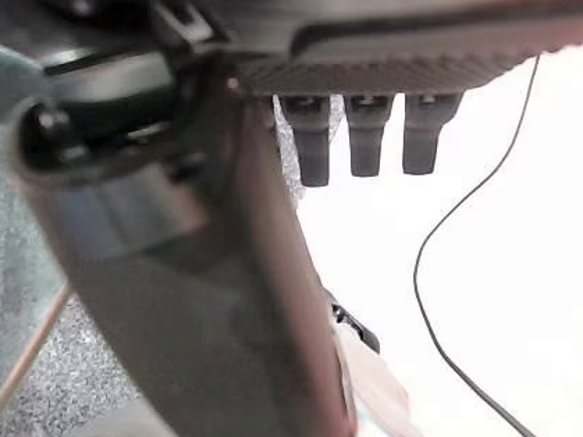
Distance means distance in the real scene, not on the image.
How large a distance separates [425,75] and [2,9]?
0.054 m

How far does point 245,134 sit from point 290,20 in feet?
0.054

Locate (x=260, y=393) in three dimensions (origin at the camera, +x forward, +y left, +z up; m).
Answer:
(0.073, 0.005, -0.029)

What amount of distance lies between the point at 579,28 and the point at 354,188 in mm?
720

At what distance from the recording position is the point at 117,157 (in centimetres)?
5.1

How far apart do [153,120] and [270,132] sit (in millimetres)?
21

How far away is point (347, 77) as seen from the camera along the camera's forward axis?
0.208 feet

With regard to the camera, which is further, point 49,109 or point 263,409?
point 263,409

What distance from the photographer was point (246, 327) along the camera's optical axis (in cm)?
6.4

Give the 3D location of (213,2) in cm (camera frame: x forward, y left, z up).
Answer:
(4.7, 0.9, 2.4)

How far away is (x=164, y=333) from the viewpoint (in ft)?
0.205

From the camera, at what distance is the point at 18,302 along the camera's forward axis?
77.7 cm

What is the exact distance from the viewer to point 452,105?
0.110 meters

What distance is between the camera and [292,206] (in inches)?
2.92

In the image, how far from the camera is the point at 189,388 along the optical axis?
70 mm

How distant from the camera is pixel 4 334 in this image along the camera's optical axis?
2.512ft

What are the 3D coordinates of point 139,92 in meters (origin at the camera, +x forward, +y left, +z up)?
(0.051, 0.018, 0.015)

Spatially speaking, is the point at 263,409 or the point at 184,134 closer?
the point at 184,134
